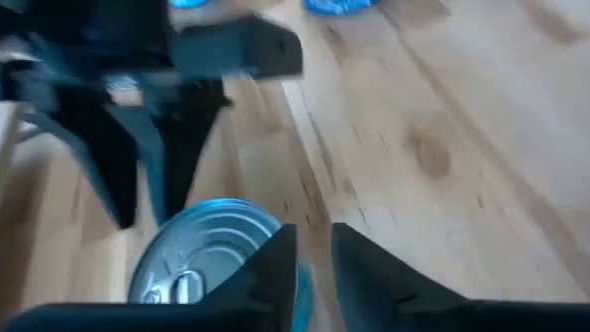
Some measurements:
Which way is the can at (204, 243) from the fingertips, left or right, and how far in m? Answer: left by 0.050 m
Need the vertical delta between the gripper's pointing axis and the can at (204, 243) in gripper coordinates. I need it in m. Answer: down by 0.025 m
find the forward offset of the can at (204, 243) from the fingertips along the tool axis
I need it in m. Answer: 0.040 m
